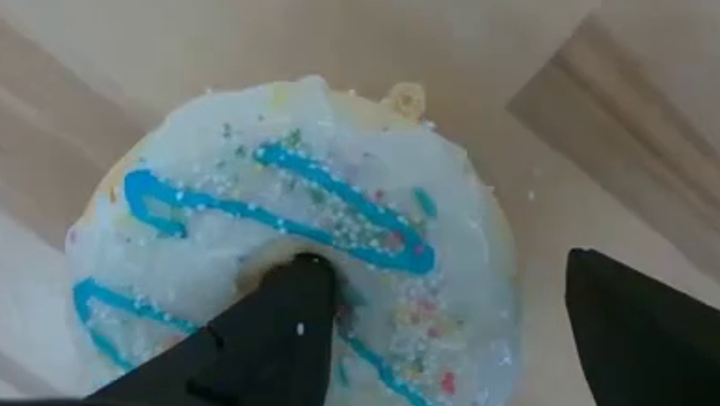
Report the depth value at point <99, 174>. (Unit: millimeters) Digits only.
119

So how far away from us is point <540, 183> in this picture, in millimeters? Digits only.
109

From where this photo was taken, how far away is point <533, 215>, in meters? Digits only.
0.112

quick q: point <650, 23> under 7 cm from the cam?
No

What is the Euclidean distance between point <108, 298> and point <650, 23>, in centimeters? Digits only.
10.1

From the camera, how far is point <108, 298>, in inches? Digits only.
4.1

